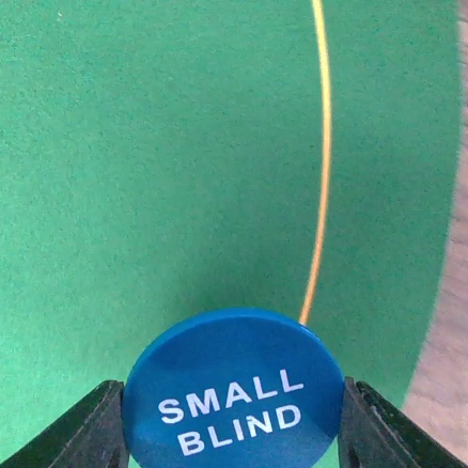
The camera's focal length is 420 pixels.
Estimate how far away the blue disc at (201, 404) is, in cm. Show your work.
Real size ≈ 4.4 cm
Opposite edges: (123, 404), (341, 404)
Size in pixels = 341 - 123 = 218 px
Distance = focal length × real size / size in pixels = 420 × 4.4 / 218 = 8.5 cm
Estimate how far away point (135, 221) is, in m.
0.115
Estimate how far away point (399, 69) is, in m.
0.112
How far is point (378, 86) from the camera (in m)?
0.112
